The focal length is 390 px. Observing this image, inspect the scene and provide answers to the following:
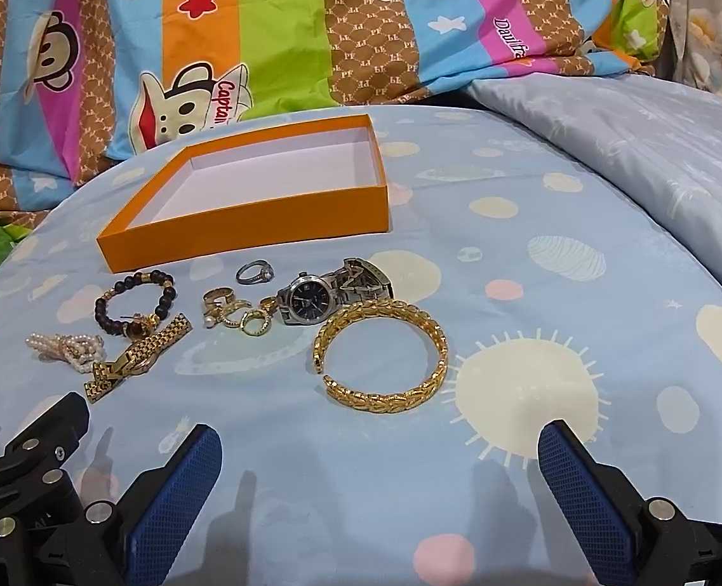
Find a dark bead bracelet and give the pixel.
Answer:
(133, 301)

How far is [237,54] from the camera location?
0.532 m

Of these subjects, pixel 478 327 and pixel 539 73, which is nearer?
pixel 478 327

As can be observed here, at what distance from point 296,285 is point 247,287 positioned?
0.045m

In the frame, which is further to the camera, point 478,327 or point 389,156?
point 389,156

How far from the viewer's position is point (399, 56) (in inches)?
21.29

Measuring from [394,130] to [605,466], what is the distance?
428 mm

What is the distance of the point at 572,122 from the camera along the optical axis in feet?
1.102

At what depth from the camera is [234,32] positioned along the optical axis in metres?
0.525

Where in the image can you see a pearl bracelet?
(68, 350)

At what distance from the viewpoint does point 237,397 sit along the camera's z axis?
0.519 ft

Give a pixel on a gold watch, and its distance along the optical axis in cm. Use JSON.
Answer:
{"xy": [136, 360], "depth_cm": 17.4}

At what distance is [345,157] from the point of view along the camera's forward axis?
0.364m

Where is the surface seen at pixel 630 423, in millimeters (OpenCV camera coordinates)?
(106, 50, 122)

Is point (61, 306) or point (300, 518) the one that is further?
point (61, 306)

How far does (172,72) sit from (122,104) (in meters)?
0.109

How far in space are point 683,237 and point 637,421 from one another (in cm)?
17.2

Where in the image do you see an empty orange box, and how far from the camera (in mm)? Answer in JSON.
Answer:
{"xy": [246, 233], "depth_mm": 242}

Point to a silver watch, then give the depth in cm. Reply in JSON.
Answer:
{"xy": [332, 289], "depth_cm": 19.1}

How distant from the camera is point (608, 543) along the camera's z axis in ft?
0.192

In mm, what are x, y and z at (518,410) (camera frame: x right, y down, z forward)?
(60, 45, 138)

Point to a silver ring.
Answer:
(255, 270)

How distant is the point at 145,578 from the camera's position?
2.15 inches
